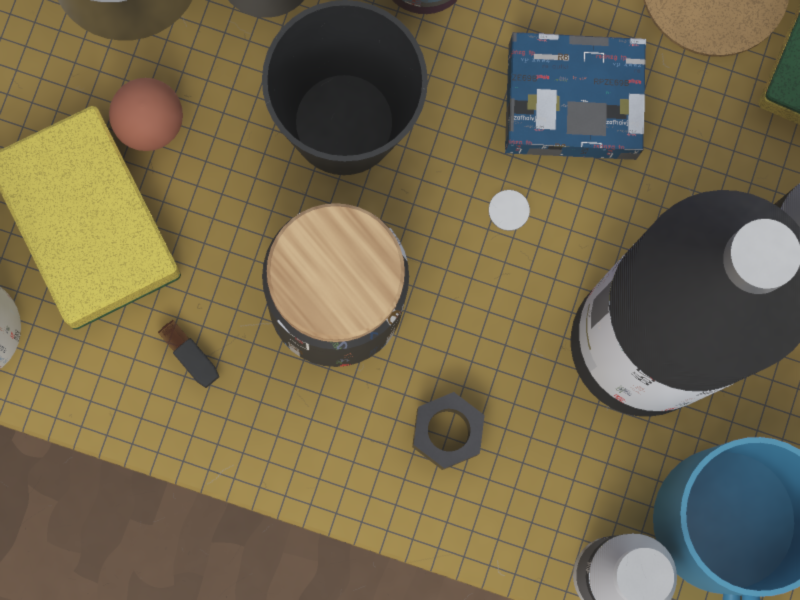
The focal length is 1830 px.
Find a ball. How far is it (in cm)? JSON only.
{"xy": [145, 114], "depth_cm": 105.4}
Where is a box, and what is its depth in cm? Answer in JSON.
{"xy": [575, 96], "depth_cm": 107.9}
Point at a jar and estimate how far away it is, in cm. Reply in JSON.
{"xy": [335, 284], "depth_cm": 97.2}
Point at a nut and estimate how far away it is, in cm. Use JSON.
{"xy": [459, 409], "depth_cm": 105.7}
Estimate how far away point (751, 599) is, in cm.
99.2
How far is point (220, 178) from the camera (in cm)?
109.3
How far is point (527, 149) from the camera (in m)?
1.09
